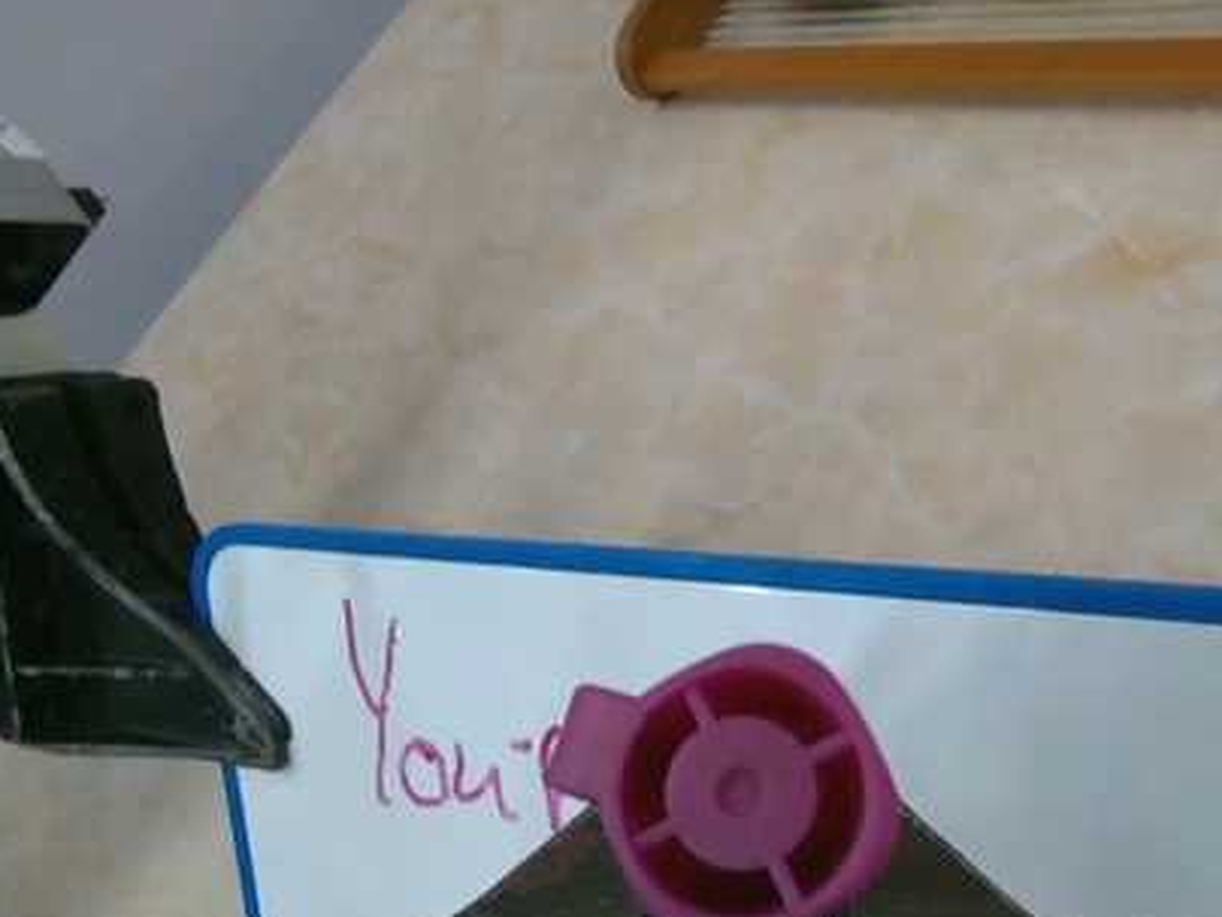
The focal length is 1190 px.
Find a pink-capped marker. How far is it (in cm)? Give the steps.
Position in the image: (742, 791)
Edges: (609, 839), (870, 734)
Size in pixels = sqrt((870 - 609)^2 + (839 - 734)^2) = 281 px
Real size ≈ 1.8 cm
Distance = focal length * real size / size in pixels = 1190 * 1.8 / 281 = 7.6 cm
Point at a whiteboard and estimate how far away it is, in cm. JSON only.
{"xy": [1172, 764], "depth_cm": 20.5}
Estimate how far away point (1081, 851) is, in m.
0.217
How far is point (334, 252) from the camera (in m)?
0.657
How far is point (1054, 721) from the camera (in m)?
0.214
